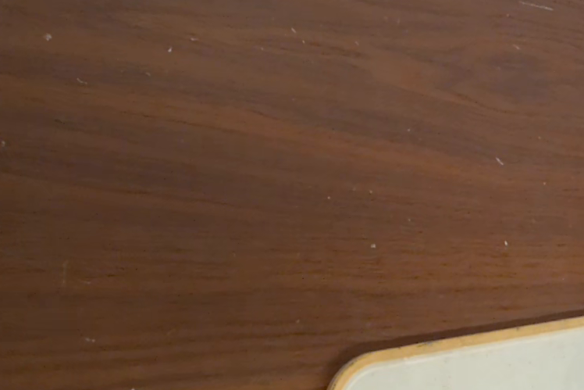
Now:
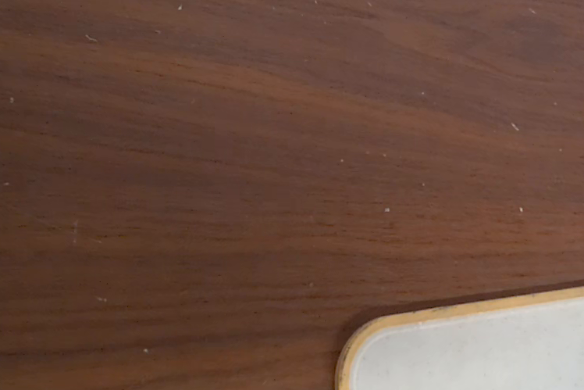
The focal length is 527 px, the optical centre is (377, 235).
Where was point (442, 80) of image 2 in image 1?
[427, 116]
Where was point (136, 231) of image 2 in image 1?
[124, 272]
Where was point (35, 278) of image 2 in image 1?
[24, 320]
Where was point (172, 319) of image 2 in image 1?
[160, 358]
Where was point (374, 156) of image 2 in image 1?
[360, 193]
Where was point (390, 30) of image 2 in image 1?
[377, 68]
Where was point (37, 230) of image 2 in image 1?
[26, 272]
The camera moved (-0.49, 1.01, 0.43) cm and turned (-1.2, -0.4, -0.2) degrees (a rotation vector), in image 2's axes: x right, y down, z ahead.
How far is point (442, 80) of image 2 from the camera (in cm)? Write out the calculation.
In image 1: (427, 116)
Lens distortion: small, but non-square pixels can throw off triangulation
Depth ≈ 26.1 cm
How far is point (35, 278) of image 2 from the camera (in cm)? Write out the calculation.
In image 1: (24, 320)
Lens distortion: small, but non-square pixels can throw off triangulation
Depth ≈ 18.9 cm
